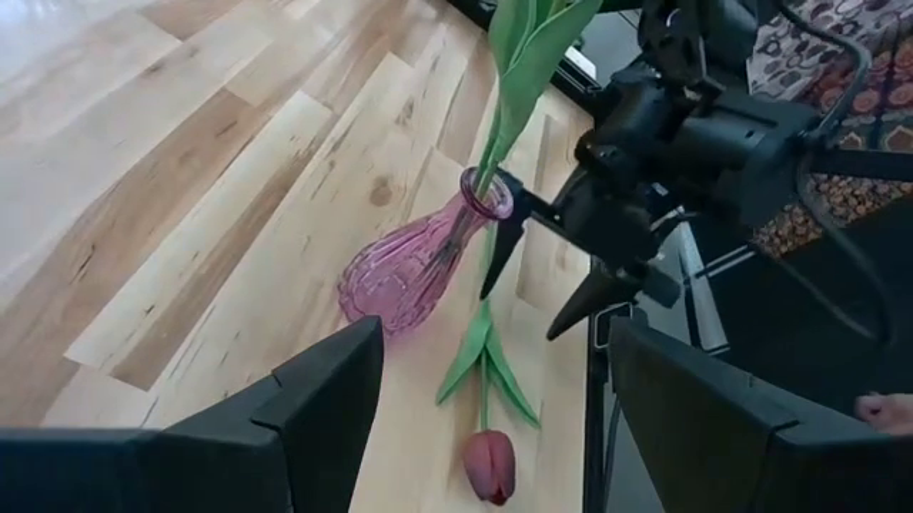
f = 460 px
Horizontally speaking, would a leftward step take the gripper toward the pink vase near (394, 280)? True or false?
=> true
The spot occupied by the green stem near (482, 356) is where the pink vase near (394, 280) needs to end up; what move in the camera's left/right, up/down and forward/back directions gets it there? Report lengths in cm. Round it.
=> 6 cm right, then 7 cm down, then 9 cm forward
